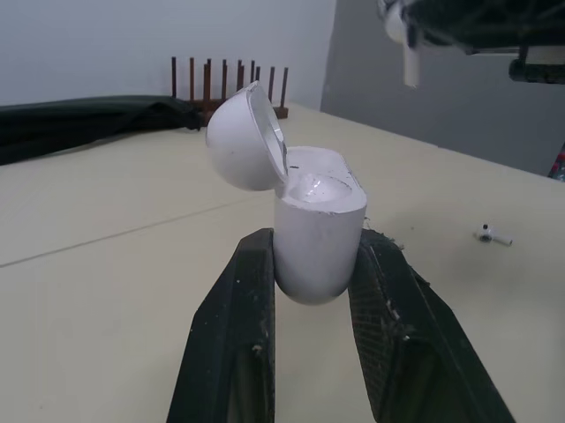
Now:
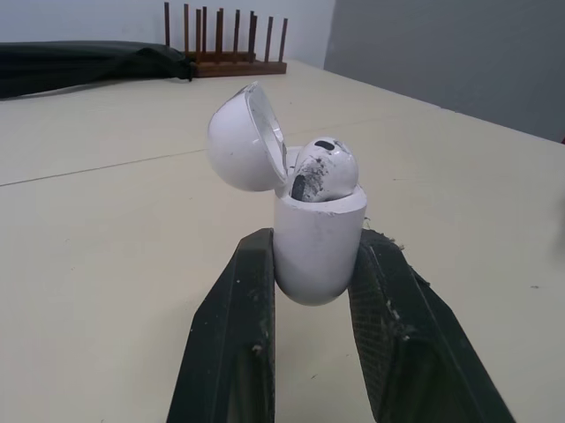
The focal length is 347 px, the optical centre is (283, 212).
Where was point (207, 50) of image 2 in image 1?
[212, 98]
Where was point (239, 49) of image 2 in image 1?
hidden
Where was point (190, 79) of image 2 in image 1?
[198, 129]
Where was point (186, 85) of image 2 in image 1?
[195, 135]
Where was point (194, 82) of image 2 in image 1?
[202, 131]
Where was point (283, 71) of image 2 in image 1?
[285, 116]
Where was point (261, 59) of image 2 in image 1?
hidden
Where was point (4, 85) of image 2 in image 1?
[26, 144]
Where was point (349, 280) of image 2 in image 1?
on the gripper
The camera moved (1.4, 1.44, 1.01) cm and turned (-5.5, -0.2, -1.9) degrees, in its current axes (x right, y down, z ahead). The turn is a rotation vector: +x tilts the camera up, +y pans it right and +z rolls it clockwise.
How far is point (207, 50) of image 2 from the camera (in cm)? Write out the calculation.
Same point in image 1: (212, 98)
Lens distortion: small
With the camera's turn undone = (212, 98) rotated by (5.5, 0.2, 1.9) degrees = (215, 57)
Parallax in x = 215 - 207 = 8 px, too small to triangulate
Estimated depth: about 68.4 cm
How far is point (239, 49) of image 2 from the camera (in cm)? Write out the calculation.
Same point in image 1: hidden, so can't triangulate
Estimated depth: about 73.2 cm
